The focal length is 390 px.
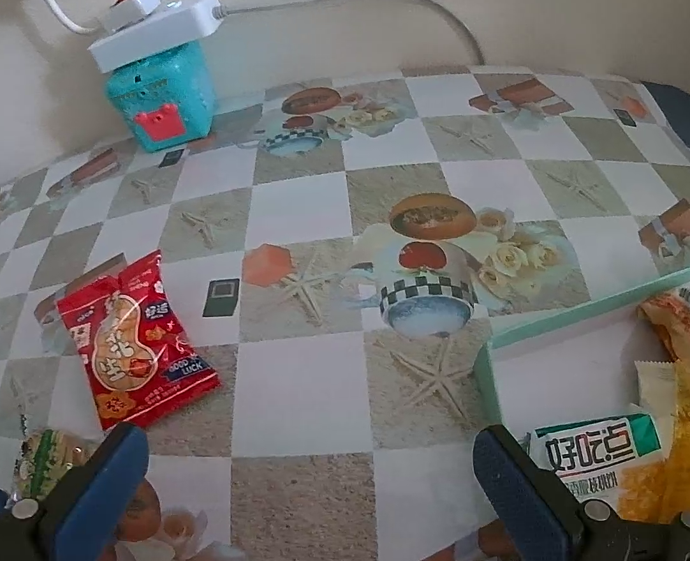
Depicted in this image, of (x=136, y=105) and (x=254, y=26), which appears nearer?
(x=136, y=105)

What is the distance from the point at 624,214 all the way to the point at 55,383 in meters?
0.395

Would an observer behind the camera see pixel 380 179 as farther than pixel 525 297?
Yes

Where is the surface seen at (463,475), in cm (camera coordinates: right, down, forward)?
(5.3, 8.3, 14.9)

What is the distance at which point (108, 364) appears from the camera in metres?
0.156

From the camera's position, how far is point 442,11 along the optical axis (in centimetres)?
30.1

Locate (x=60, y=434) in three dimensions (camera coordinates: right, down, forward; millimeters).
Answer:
(-149, 80, 154)

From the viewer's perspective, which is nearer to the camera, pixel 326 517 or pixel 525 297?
pixel 326 517

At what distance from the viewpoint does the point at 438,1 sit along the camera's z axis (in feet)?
0.958

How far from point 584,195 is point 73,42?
1.518 feet

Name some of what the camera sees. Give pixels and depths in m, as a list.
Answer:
- teal cube [164, 100]: 0.273 m
- red peanut packet [135, 343]: 0.169 m
- white power strip [157, 30]: 0.232 m
- teal-rimmed white box [626, 295]: 0.160 m

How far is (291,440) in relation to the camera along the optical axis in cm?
16.7

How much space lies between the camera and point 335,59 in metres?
0.337

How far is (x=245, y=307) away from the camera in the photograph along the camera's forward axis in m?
0.210

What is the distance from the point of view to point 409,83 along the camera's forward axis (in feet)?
1.063

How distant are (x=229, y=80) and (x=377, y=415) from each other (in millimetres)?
337

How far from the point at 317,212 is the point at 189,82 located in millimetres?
164

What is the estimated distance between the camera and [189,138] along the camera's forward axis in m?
0.314
